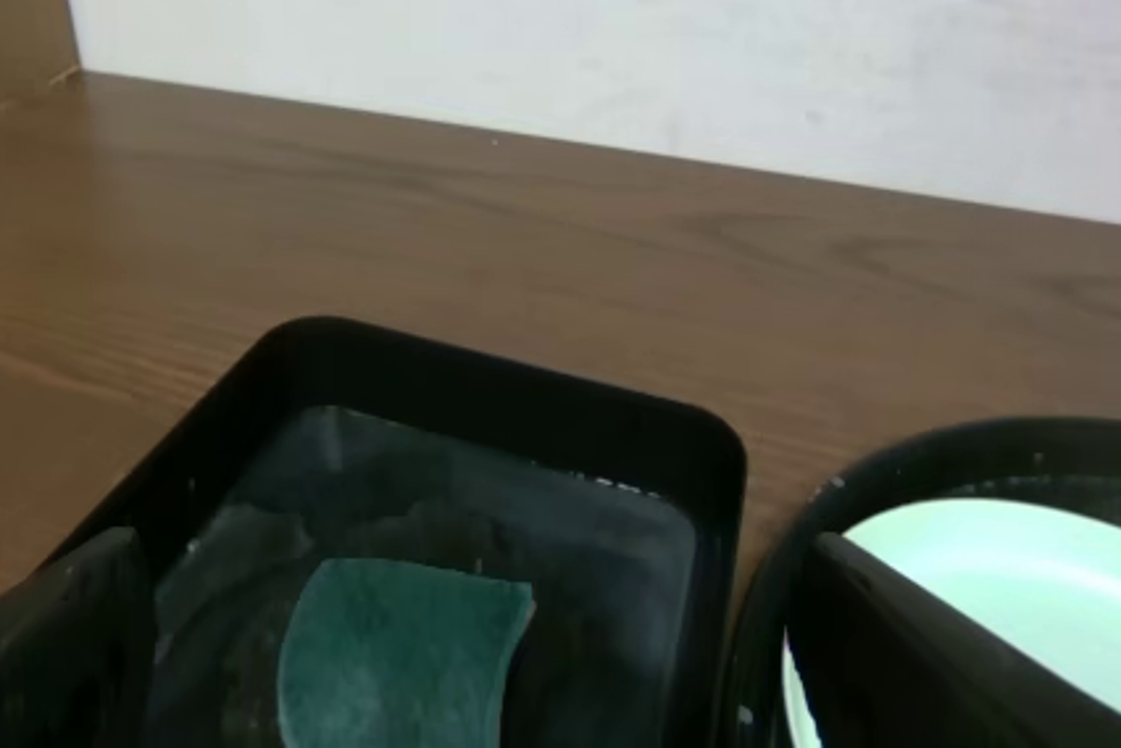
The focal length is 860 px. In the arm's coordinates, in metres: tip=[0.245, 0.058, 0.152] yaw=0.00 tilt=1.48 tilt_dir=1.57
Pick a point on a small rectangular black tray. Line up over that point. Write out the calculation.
Small rectangular black tray: pixel (377, 443)
Going straight down, the gripper lands: below the image
Gap right in the image ~ -0.031 m
Gap up in the image ~ 0.196 m
Image right, in the arm's axes = (cos(yaw), sin(yaw)) = (cos(0.00), sin(0.00)) = (1.000, 0.000)
Image up, in the arm's axes = (-sin(yaw), cos(yaw)) = (0.000, 1.000)
Move = gap right * image right + gap up * image up = -0.031 * (1.000, 0.000) + 0.196 * (0.000, 1.000) = (-0.031, 0.196) m
New position = tip + move = (0.245, 0.058) + (-0.031, 0.196) = (0.214, 0.254) m
Length of the move = sqrt((-0.031)**2 + 0.196**2) = 0.198 m
Lined up already (within 0.02 m)? 0.198 >= 0.02, so no
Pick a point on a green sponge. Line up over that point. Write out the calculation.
Green sponge: pixel (406, 630)
Going straight down, the gripper lands: below the image
Gap right in the image ~ -0.012 m
Gap up in the image ~ 0.088 m
Image right, in the arm's axes = (cos(yaw), sin(yaw)) = (cos(0.00), sin(0.00)) = (1.000, 0.000)
Image up, in the arm's axes = (-sin(yaw), cos(yaw)) = (0.000, 1.000)
Move = gap right * image right + gap up * image up = -0.012 * (1.000, 0.000) + 0.088 * (0.000, 1.000) = (-0.012, 0.088) m
New position = tip + move = (0.245, 0.058) + (-0.012, 0.088) = (0.233, 0.146) m
Length of the move = sqrt((-0.012)**2 + 0.088**2) = 0.089 m
Lined up already (within 0.02 m)? 0.089 >= 0.02, so no
